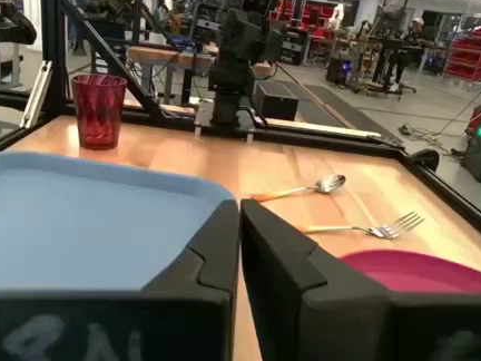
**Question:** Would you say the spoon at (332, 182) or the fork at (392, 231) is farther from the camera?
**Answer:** spoon

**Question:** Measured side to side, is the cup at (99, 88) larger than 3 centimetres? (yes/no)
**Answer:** yes

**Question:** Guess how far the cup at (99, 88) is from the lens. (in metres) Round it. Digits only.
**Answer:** 0.57

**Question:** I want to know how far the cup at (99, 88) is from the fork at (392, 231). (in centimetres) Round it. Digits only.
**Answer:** 47

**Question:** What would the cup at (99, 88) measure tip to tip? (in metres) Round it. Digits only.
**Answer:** 0.13

